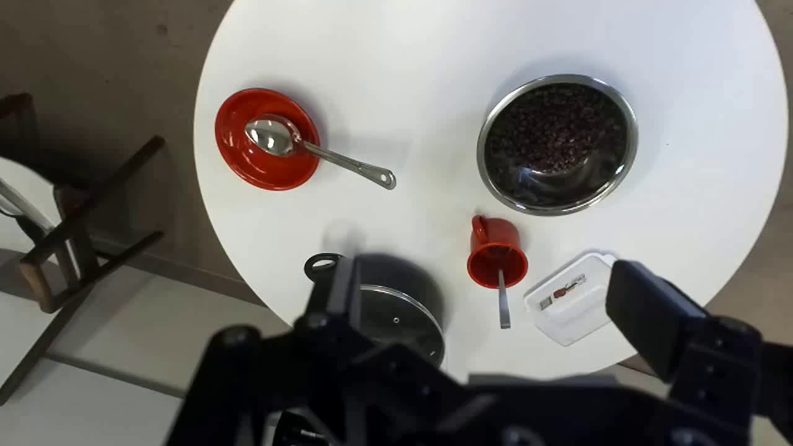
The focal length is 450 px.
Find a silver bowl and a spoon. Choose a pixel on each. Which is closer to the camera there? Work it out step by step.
Silver bowl: pixel (560, 192), depth: about 66.8 cm
Spoon: pixel (502, 288), depth: about 74.6 cm
Compare the depths: 66.8 < 74.6
Closer: silver bowl
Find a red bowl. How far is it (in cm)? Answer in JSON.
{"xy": [274, 172], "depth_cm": 72.6}
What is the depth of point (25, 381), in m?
1.610
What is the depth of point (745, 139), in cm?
63.0
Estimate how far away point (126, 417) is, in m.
1.591
